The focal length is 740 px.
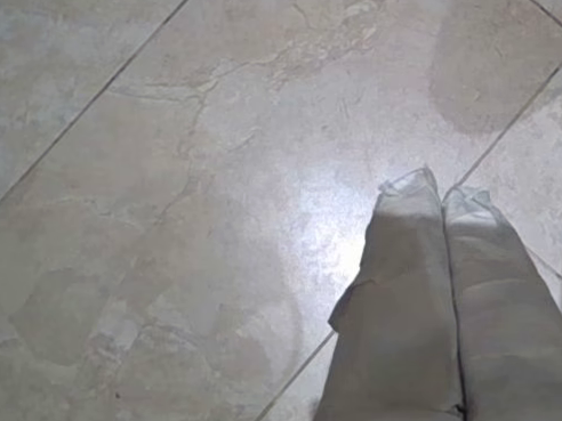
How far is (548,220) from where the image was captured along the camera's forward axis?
72.0 cm

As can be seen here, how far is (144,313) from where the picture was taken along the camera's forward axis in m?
0.752

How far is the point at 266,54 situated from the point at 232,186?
141 millimetres

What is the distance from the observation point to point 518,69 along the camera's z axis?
742mm

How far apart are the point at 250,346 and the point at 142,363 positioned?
0.355 feet

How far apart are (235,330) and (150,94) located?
0.836 feet

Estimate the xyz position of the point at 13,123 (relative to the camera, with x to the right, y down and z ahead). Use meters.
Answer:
(-0.267, -0.087, 0.789)

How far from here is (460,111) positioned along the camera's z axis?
2.437ft

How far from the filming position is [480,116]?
2.428 ft

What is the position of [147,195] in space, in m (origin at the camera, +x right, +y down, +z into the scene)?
(-0.130, -0.015, 0.766)

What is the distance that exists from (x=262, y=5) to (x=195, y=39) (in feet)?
0.251

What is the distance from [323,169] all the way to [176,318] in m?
0.209

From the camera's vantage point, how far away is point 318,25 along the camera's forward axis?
30.27 inches

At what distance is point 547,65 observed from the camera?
2.425 ft

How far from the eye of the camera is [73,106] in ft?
2.574

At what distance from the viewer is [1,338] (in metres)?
0.765

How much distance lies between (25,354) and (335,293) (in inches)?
12.27

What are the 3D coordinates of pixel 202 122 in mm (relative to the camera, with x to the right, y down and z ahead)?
(-76, -89, 769)
